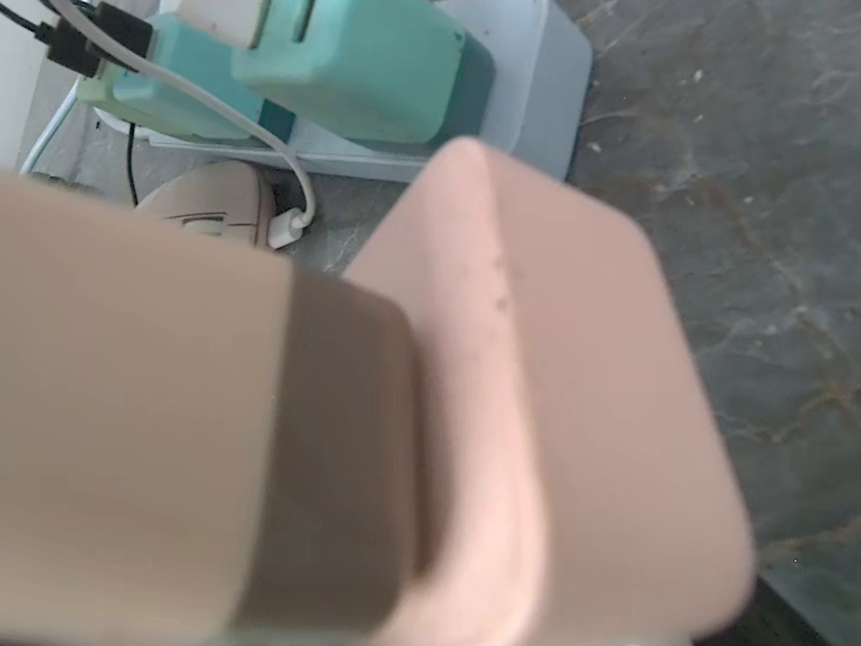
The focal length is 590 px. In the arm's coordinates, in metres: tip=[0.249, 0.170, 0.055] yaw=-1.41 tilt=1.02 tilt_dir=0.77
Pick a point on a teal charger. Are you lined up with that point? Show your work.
Teal charger: at (359, 56)
Going straight down, the gripper lands at: (602, 542)
Offset right in the image ~ -0.007 m
Offset up in the image ~ 0.084 m
Image right, in the arm's axes = (cos(yaw), sin(yaw)) = (cos(-1.41), sin(-1.41)) = (0.160, -0.987)
Image up, in the arm's axes = (-sin(yaw), cos(yaw)) = (0.987, 0.160)
Move = offset right * image right + offset up * image up = -0.007 * (0.160, -0.987) + 0.084 * (0.987, 0.160) = (0.082, 0.020) m
New position = tip + move = (0.249, 0.170) + (0.082, 0.020) = (0.331, 0.190) m
Distance to move = sqrt(0.082**2 + 0.020**2) = 0.084 m
Lined up (within 0.02 m)? 0.084 >= 0.02, so no
